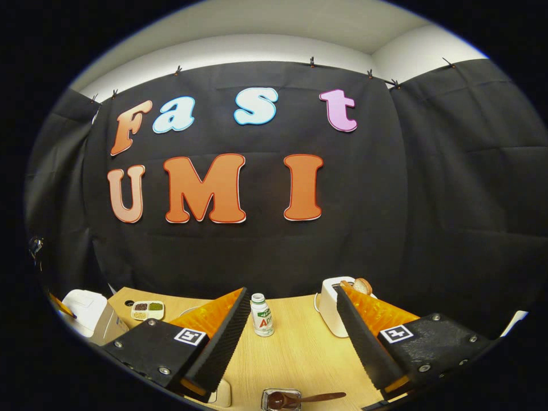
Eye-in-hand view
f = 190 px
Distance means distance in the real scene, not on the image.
The spot at pixel [331, 331] and the spot at pixel [193, 181] are 74.4 cm apart.
Measured from the camera, the spot at pixel [331, 331] is 38.8 cm away.
Measured from the camera, the spot at pixel [193, 181] is 64.5 cm away.
As the crow flies, the spot at pixel [282, 173] to the spot at pixel [289, 218] is 19.0 cm.
The distance from the camera to the spot at pixel [289, 218] comes out to 67.4 cm.
As far as I can tell, the spot at pixel [282, 173] is 67.0 cm from the camera.
The distance between the lens and the spot at pixel [255, 242] is 68.0 cm.
The spot at pixel [240, 176] lies at roughly 65.7 cm from the camera.
